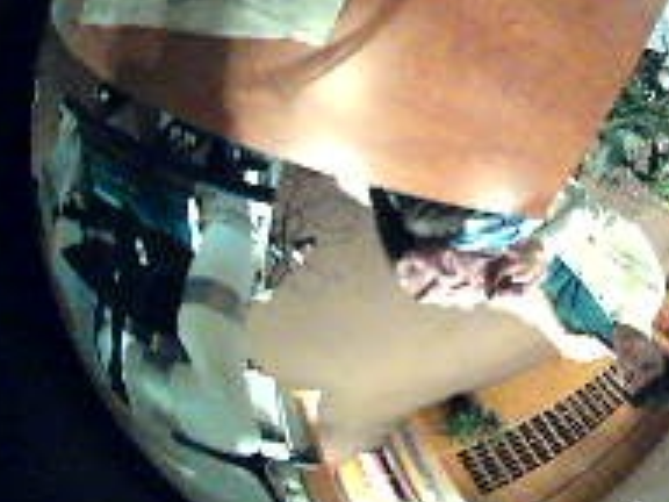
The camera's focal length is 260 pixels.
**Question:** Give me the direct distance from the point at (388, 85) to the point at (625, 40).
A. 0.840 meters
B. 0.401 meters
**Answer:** B

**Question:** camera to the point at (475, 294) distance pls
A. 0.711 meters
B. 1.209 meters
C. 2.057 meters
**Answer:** A

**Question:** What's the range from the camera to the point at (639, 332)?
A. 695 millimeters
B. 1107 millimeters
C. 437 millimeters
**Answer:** C

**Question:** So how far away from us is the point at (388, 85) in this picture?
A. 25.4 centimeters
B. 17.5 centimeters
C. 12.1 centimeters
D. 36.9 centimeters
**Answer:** A

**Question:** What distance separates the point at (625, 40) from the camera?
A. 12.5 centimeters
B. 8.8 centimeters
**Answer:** A

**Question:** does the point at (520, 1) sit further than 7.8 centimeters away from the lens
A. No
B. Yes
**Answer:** B

